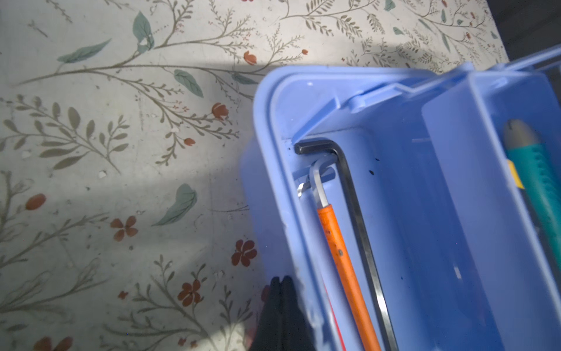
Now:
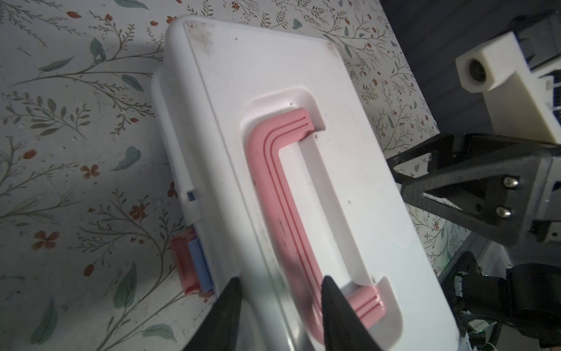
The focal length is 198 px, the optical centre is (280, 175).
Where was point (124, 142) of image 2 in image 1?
[174, 178]
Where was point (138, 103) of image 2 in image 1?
[195, 116]
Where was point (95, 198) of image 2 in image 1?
[130, 273]
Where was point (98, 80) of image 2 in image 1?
[142, 78]
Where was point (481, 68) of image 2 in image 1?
moved
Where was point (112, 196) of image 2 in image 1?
[155, 268]
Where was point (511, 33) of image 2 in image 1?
moved
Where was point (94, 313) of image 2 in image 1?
out of view
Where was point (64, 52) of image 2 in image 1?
[96, 33]
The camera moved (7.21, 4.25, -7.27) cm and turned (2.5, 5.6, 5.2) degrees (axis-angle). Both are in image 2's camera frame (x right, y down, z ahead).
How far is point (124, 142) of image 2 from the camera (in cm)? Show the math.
Same point in image 1: (174, 178)
Lens distortion: small
With the camera's turn undone = (174, 178) rotated by (-2.5, -5.6, -5.2) degrees = (148, 198)
Shift in y = 198 - 142 = 56 px
Pixels from centre = 198 - 175 = 23 px
Depth = (focal length * move down - pixels from centre * move ahead) / shift = (198 * 4.25 - 23 * (-7.27)) / 56 = (841.5 - (-167.21)) / 56 = 1008.71 / 56 = 18.0 cm
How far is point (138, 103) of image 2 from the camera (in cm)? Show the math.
Same point in image 1: (195, 116)
Lens distortion: small
With the camera's turn undone = (195, 116) rotated by (-2.5, -5.6, -5.2) degrees = (167, 132)
Shift in x = 167 - 138 = 29 px
Pixels from centre = 167 - 280 = -113 px
Depth = (focal length * move right - pixels from centre * move ahead) / shift = (198 * 7.21 - (-113) * (-7.27)) / 29 = (1427.58 - 821.51) / 29 = 606.07 / 29 = 20.9 cm
